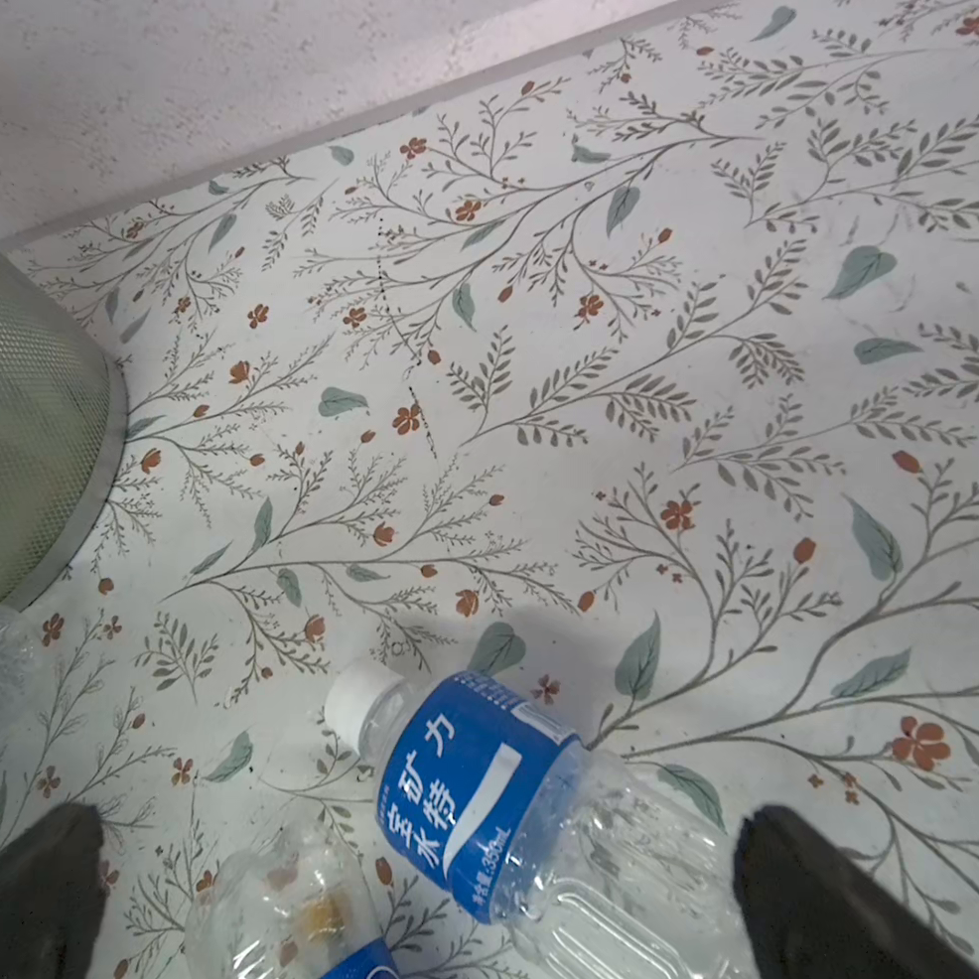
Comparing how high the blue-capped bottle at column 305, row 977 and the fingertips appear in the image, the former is lower.
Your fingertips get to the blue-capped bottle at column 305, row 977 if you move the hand 4.1 centimeters to the left, 15.5 centimeters down and 6.6 centimeters forward.
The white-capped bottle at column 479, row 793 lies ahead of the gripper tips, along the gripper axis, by 8.1 centimeters.
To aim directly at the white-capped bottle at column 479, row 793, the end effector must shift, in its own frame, down.
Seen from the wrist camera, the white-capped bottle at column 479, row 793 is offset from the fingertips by 1.6 centimeters to the right.
